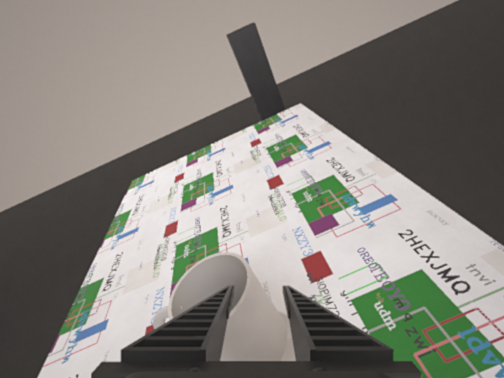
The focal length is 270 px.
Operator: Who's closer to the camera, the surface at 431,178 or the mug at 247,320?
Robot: the mug at 247,320
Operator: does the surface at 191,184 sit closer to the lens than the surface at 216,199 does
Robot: no
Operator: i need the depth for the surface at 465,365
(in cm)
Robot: 18.7 centimetres
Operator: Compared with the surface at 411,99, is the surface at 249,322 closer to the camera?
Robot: yes
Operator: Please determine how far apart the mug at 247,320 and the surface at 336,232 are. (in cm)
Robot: 17.5 centimetres
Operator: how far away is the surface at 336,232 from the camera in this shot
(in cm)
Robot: 33.3 centimetres
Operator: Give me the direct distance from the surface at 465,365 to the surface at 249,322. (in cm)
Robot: 15.8 centimetres
